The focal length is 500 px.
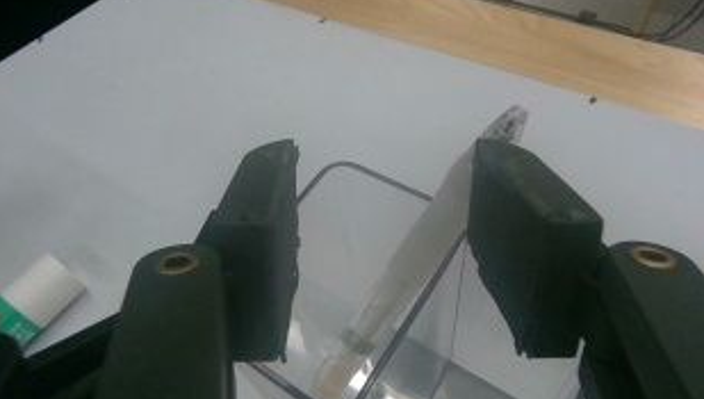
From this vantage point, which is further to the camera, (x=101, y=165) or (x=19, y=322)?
(x=101, y=165)

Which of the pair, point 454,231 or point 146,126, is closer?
point 454,231

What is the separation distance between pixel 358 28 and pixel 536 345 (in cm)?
31.9

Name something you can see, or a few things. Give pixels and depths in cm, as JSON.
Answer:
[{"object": "white pen", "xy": [415, 254], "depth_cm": 13.0}, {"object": "box", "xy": [370, 176], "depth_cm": 14.1}]

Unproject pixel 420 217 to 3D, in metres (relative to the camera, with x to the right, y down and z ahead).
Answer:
(0.018, 0.005, 0.128)

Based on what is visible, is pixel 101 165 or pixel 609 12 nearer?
pixel 101 165

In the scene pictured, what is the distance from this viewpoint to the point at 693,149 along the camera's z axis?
0.264 metres

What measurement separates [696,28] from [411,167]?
1.577m

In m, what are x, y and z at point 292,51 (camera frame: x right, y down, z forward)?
(-0.043, -0.107, 0.353)

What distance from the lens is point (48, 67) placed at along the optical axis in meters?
0.372

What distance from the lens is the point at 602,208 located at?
24.6cm

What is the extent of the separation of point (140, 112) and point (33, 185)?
0.078 metres

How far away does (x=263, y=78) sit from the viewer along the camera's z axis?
33.7 centimetres

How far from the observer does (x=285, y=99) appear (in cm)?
32.2

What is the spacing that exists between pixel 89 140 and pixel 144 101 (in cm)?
4.4

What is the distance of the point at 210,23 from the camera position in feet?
1.270

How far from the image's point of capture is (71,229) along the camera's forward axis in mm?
271

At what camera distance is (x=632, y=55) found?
0.347m
